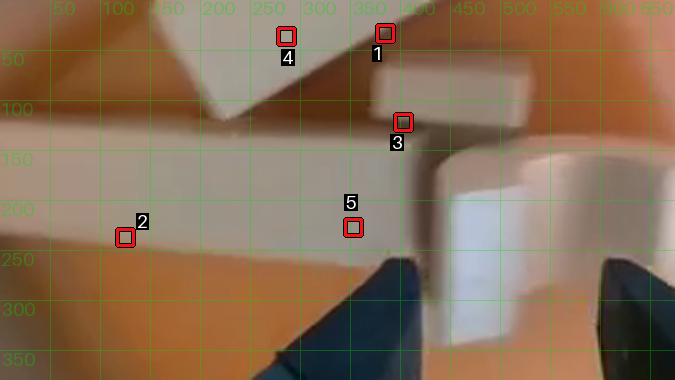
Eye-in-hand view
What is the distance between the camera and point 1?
About 182 mm.
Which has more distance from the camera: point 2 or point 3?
Point 2 is more distant.
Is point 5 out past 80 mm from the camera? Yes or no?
Yes
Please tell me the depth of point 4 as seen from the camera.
Looks like 165 mm.
